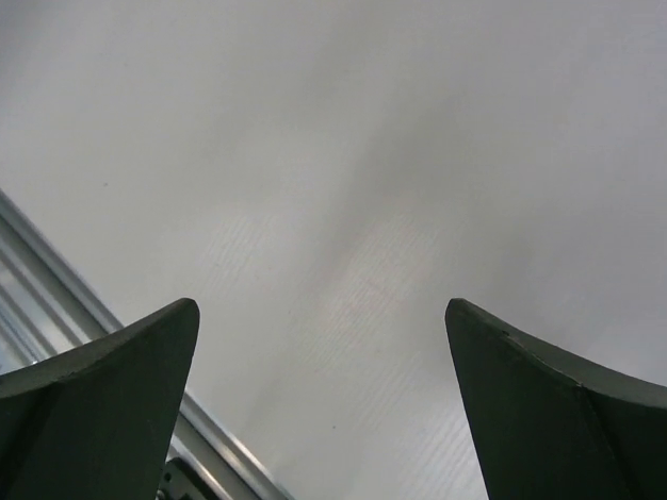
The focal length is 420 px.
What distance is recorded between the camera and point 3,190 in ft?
1.50

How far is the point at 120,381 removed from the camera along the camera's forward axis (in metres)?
0.09

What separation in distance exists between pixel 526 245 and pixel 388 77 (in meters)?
0.15

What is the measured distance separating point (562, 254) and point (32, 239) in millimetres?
495

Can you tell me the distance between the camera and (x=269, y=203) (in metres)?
0.34

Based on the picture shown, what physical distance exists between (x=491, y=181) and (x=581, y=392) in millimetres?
224

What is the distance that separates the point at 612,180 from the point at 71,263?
463 mm

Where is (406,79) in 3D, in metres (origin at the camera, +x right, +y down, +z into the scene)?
(0.052, -0.123, 0.300)

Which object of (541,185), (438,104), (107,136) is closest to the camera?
(541,185)

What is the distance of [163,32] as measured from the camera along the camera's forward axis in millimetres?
383

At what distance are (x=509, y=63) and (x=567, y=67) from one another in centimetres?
3.5

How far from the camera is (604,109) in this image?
0.837 feet

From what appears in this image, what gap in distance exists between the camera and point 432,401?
0.929 feet

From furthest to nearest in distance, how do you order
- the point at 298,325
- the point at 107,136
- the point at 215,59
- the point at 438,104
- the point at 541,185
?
the point at 107,136
the point at 215,59
the point at 298,325
the point at 438,104
the point at 541,185

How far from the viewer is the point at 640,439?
0.190 feet

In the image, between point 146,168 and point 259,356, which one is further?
point 146,168

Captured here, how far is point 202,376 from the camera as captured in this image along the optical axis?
35.0cm

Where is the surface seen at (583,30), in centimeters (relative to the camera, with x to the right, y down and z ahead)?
(15.7, -13.8, 26.1)

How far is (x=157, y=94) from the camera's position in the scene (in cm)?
38.2

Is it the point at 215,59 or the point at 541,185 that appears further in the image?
the point at 215,59

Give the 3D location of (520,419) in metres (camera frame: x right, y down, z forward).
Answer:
(0.042, 0.038, 0.093)

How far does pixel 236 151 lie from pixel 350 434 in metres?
0.24

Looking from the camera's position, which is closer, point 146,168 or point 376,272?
point 376,272
